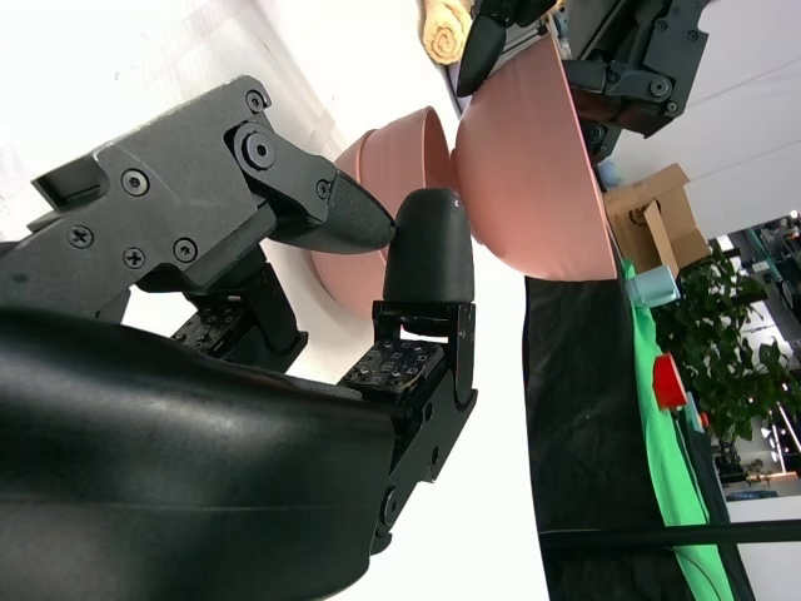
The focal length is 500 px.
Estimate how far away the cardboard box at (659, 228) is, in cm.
197.0
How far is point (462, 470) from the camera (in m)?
0.387
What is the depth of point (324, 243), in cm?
11.2
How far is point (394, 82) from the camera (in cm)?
51.0
